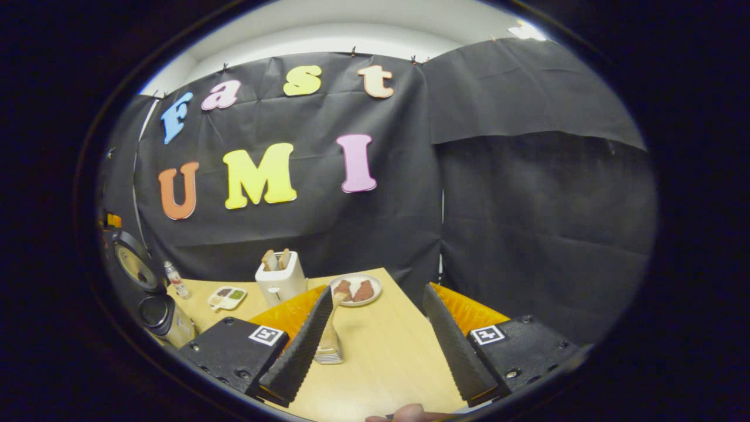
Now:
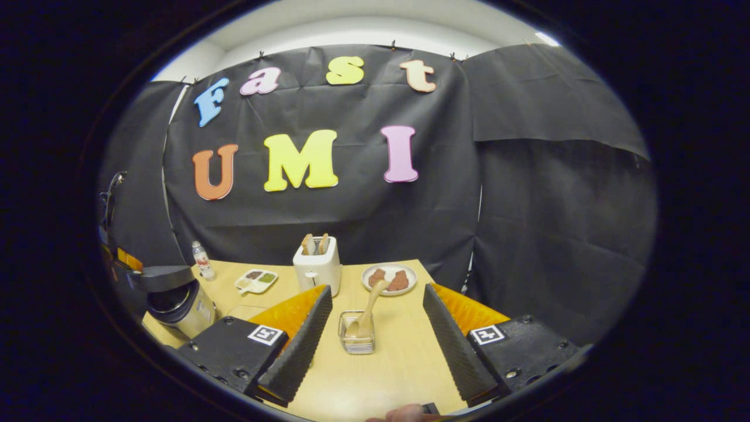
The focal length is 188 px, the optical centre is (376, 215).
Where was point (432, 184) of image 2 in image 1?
[392, 191]
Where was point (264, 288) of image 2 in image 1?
[235, 305]
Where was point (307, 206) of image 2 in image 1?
[268, 221]
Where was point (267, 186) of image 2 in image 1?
[228, 204]
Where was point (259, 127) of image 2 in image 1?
[218, 143]
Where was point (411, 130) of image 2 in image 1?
[367, 138]
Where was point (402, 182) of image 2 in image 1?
[360, 192]
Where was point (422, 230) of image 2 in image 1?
[386, 238]
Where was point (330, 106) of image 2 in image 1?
[287, 118]
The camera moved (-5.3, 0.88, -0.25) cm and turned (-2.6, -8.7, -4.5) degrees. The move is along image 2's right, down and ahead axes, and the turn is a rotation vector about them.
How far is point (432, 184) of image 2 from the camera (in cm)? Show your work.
Same point in image 1: (392, 191)
Lens distortion: small
Without the rotation = (392, 191) rotated by (2.6, 8.7, 4.5) degrees = (424, 184)
Parallax in x = 424 - 432 = -8 px, too small to triangulate
Estimated depth ≈ 91.2 cm
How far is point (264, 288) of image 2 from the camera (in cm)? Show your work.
Same point in image 1: (235, 305)
Lens distortion: too large to triangulate
Estimated depth ≈ 54.6 cm
